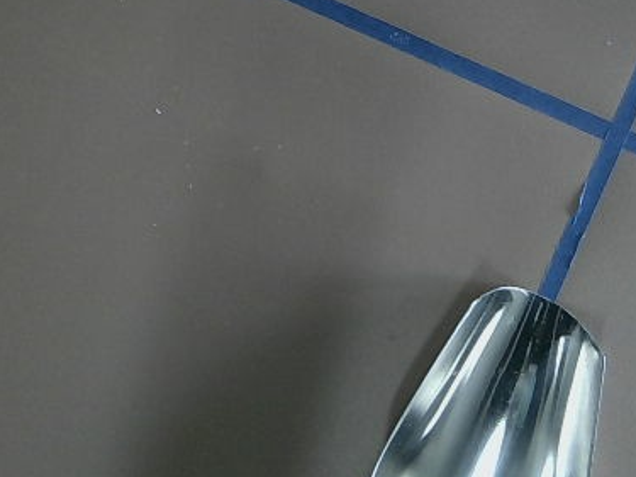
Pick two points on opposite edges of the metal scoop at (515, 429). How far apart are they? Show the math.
Real size: about 9.2 cm
Endpoints: (404, 412), (592, 442)
Apparent size = sqrt((592 - 404)^2 + (442 - 412)^2) = 190 px
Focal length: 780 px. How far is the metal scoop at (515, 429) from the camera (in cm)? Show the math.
Distance from the camera = focal length * real size / apparent size = 780 * 9.2 / 190 = 37.8 cm
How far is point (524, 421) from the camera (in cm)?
36.9
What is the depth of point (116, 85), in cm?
39.3
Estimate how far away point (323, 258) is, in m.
0.39
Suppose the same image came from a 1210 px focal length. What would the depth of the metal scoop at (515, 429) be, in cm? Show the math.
Distance from the camera = focal length * real size / apparent size = 1210 * 9.2 / 190 = 58.6 cm
